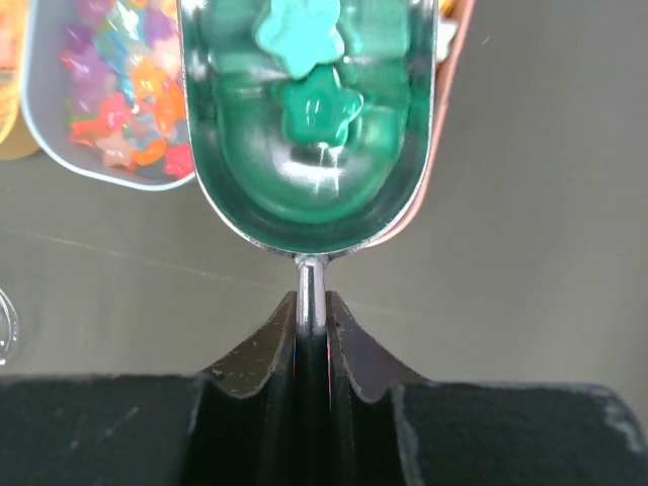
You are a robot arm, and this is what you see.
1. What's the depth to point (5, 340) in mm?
262
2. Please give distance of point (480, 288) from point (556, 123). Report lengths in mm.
110
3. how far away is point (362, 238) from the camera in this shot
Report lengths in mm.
109
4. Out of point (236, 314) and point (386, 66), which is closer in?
point (386, 66)
